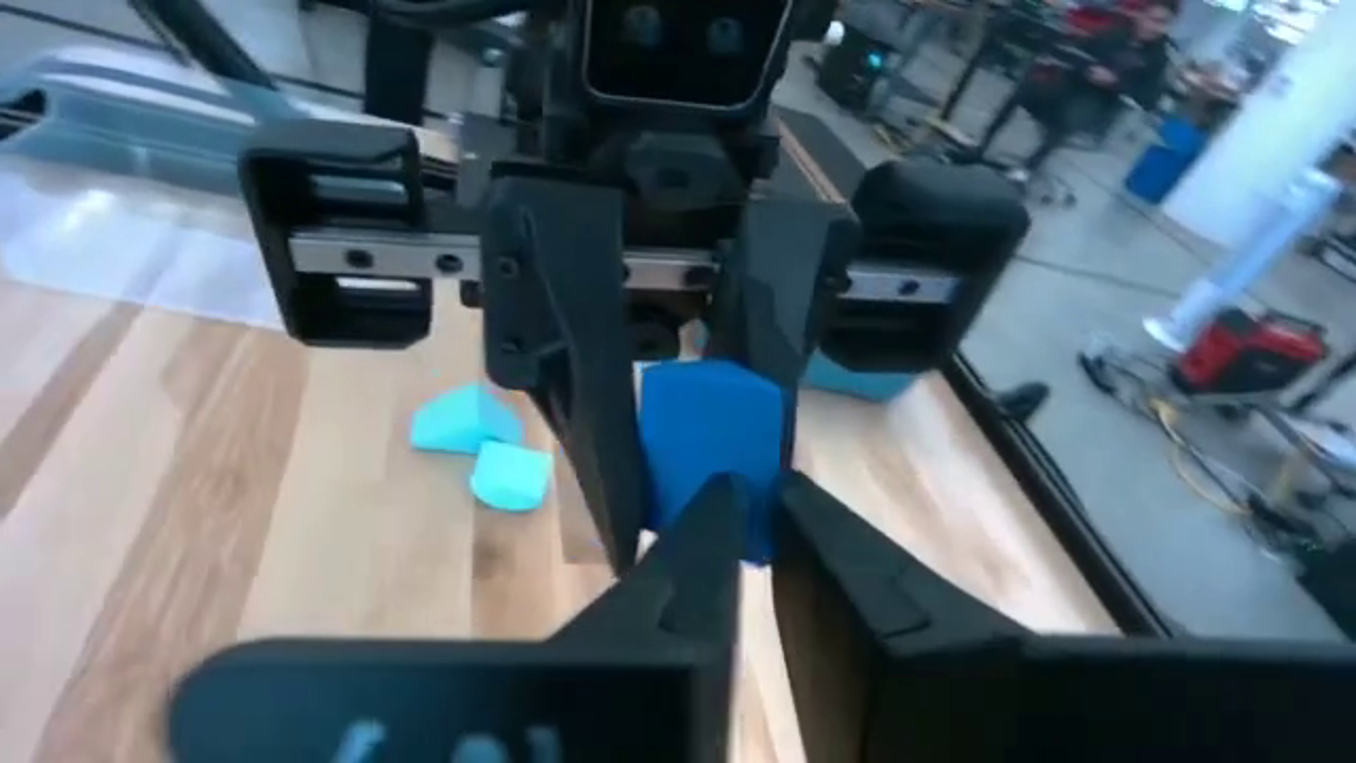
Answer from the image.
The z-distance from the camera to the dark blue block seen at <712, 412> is 4.4 inches.
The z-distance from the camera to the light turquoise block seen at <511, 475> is 13.6 inches.
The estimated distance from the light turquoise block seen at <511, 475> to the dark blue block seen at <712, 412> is 10.0 inches.
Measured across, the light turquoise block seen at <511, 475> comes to 1.5 inches.
